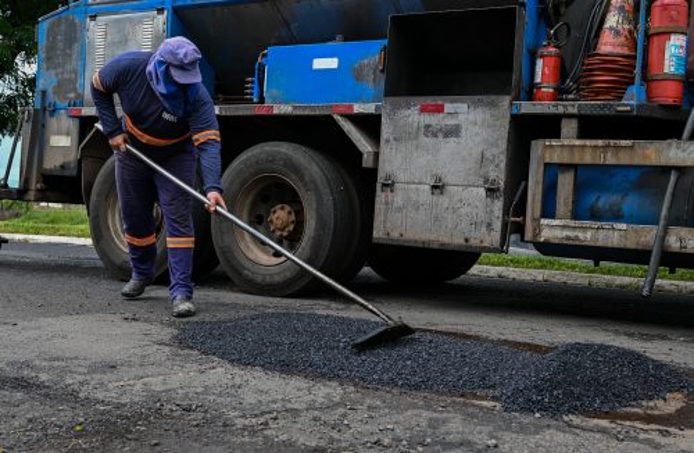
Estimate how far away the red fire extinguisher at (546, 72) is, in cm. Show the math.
Edge pixels: (549, 42), (545, 101)
Real size ≈ 35.5 cm
Size in the image = √((549 - 545)² + (101 - 42)²) = 59 px
Focal length ≈ 850 px
Depth = focal length × real size / size in the image = 850 × 35.5 / 59 = 511.4 cm
